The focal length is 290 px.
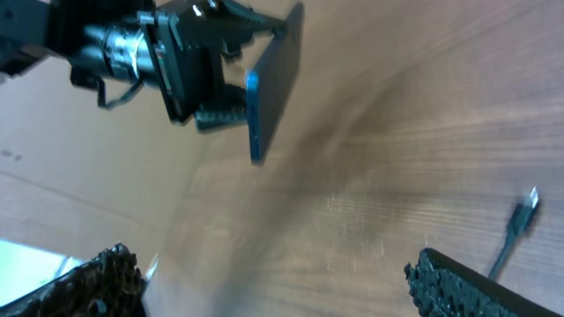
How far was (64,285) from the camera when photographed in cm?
6.6

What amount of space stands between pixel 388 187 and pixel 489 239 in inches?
3.93

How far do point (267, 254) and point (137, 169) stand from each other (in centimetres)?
63.9

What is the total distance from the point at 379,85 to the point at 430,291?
1.041 ft

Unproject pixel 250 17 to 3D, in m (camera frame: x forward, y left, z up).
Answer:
(0.219, 0.022, 0.108)

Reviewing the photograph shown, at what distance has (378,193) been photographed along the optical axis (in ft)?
0.957

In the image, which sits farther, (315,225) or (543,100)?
(315,225)

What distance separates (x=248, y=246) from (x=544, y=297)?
0.367 meters

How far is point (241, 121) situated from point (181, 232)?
641 mm

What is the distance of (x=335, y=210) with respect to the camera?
332 millimetres

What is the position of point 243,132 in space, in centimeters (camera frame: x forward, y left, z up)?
(71.9, 9.0, 6.1)

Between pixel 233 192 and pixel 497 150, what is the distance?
47.9 centimetres

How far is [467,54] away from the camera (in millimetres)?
274

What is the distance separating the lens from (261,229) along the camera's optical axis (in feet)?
1.478

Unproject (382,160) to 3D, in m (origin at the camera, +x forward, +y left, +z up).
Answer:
(0.306, -0.110, -0.004)

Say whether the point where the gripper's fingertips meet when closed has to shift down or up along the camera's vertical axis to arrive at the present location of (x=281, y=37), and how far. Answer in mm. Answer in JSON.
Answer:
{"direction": "up", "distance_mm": 128}

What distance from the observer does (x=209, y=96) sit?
272mm

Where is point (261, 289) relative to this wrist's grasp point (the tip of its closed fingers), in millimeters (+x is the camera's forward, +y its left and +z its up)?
(289, 24, -144)

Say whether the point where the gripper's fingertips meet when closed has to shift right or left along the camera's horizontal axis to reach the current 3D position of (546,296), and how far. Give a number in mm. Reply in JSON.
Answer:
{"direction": "right", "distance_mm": 152}

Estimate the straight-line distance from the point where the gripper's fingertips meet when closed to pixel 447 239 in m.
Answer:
0.180

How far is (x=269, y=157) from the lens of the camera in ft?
1.773

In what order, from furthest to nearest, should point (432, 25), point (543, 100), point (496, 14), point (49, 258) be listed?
point (49, 258) > point (432, 25) > point (496, 14) > point (543, 100)

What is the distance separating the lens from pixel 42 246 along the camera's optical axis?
2.445ft

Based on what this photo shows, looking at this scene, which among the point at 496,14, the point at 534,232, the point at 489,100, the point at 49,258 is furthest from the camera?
the point at 49,258

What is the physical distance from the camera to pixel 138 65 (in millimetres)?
237

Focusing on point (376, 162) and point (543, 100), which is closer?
point (543, 100)

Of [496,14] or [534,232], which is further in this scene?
[496,14]
